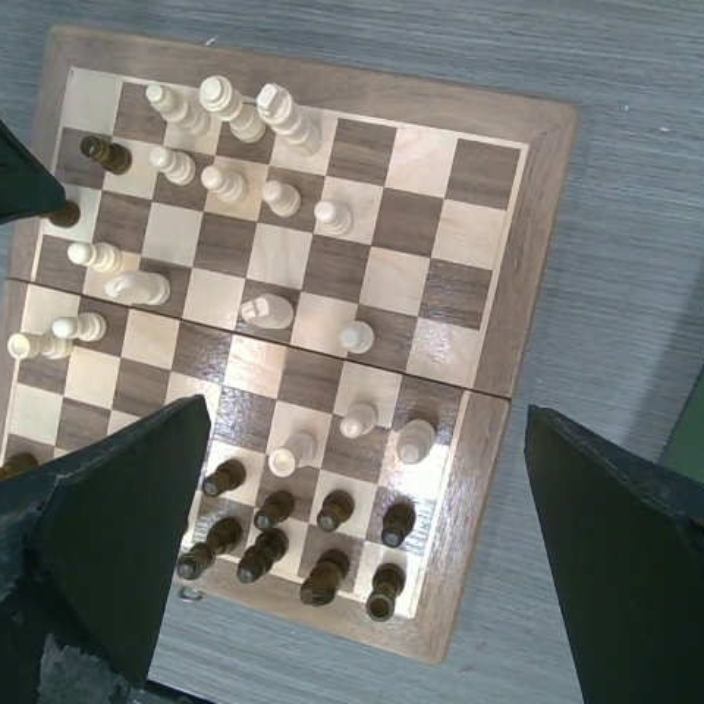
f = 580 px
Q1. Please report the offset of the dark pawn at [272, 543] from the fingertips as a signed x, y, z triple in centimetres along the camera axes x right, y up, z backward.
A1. -4.8, -7.9, -14.0

